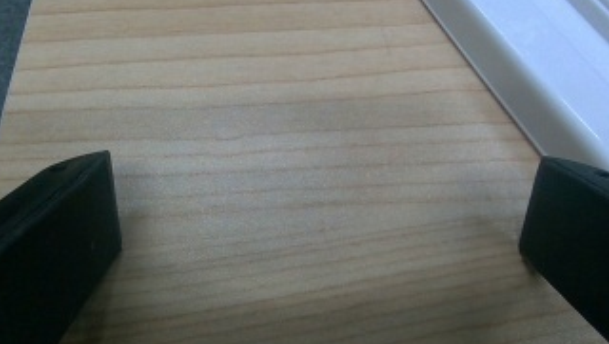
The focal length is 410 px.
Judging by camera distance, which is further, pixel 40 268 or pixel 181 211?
pixel 181 211

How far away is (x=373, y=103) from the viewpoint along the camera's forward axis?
0.113 metres

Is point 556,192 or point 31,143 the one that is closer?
point 556,192

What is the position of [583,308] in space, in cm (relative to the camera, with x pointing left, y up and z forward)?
(-4.8, -2.3, 7.4)

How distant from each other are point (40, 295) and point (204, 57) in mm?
76

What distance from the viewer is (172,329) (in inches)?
3.45

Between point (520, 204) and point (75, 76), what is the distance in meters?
0.122

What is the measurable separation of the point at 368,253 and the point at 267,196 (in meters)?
0.027

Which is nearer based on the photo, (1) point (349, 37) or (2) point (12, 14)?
(1) point (349, 37)

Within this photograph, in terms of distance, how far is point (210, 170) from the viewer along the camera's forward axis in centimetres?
10.2

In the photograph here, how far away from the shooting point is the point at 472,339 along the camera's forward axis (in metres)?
0.092

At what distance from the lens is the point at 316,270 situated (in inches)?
3.73

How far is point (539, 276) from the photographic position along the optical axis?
0.098 m

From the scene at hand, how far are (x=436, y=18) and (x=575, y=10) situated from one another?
0.042 m

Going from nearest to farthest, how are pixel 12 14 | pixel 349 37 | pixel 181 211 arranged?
pixel 181 211
pixel 349 37
pixel 12 14

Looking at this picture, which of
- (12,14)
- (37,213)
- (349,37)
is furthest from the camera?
(12,14)

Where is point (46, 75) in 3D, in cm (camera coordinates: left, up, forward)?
(7.2, 2.7, 11.0)

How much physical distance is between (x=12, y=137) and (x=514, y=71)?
13.6 centimetres

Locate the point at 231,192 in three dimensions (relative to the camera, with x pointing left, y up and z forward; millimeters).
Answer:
(18, -5, 100)

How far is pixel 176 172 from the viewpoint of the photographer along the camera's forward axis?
10.1 centimetres

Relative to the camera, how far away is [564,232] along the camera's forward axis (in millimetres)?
76

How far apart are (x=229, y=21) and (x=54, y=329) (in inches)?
3.62

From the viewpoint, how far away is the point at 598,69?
0.385ft
